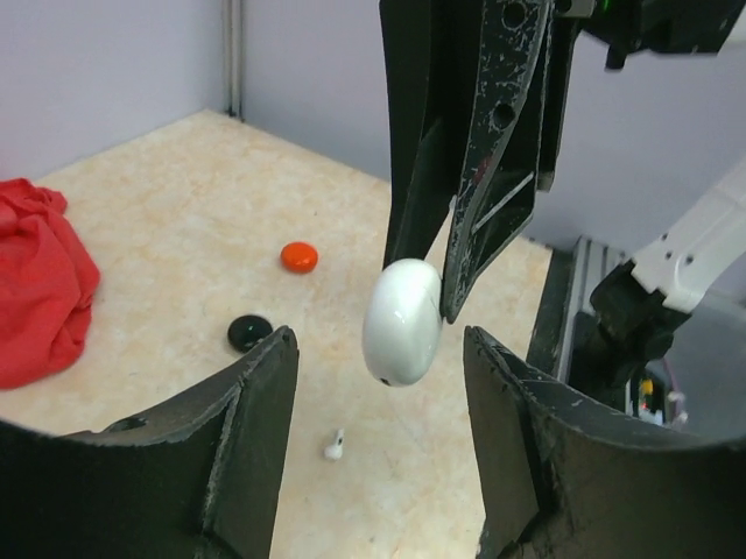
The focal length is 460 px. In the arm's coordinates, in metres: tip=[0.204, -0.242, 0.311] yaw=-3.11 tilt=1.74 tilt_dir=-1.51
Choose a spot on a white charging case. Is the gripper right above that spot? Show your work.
White charging case: at (402, 323)
Spot straight below the gripper: (378, 357)
Offset right in the image: about 0.007 m
Offset up in the image: about 0.008 m
Image right, in the arm's axes = (cos(yaw), sin(yaw)) = (cos(-3.11), sin(-3.11)) = (-1.000, -0.032)
Image up, in the arm's axes = (-sin(yaw), cos(yaw)) = (0.032, -1.000)
Move = offset right * image right + offset up * image up = 0.007 * (-1.000, -0.032) + 0.008 * (0.032, -1.000) = (-0.007, -0.008) m
Target = tip + move = (0.204, -0.242) + (-0.007, -0.008) = (0.197, -0.250) m
Distance to move = sqrt((-0.007)^2 + (-0.008)^2) = 0.011 m
Lined up (within 0.02 m)? 0.011 < 0.02, so yes
